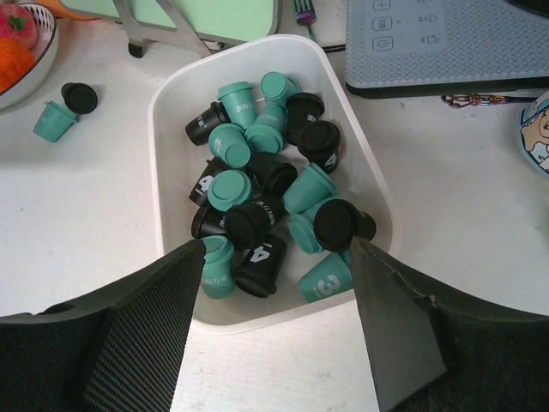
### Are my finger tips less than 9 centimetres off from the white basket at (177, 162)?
nope

